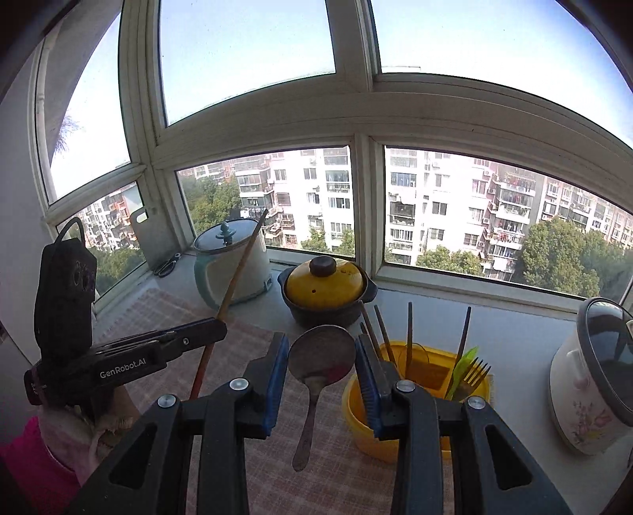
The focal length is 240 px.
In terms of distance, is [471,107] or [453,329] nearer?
[471,107]

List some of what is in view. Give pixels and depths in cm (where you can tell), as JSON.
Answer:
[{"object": "metal spoon", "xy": [321, 357], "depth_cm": 11.3}, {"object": "yellow utensil holder", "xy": [419, 376], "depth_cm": 26.5}, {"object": "floral lidded jar", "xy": [590, 376]}, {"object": "cutting board", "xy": [150, 242], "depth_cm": 71.6}]

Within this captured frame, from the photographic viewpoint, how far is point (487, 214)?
0.414 metres

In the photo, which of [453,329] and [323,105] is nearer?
[323,105]

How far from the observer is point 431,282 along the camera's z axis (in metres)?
0.525

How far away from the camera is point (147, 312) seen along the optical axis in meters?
0.558

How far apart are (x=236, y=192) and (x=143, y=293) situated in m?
0.445

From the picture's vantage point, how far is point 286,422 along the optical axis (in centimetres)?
31.7

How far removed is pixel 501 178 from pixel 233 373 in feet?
2.095

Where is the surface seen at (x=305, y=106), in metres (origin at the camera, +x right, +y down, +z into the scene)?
(-0.026, -0.323, 0.384)

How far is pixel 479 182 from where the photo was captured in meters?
0.386

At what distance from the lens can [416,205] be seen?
478 millimetres

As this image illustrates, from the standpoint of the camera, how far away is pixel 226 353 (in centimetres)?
43.6

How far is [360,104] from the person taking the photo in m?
0.345

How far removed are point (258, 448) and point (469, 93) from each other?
2.220 feet

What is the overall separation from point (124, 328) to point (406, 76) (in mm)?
896

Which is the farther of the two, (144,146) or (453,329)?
(144,146)

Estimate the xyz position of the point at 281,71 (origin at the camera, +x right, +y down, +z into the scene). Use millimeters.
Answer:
(-78, -430, 374)
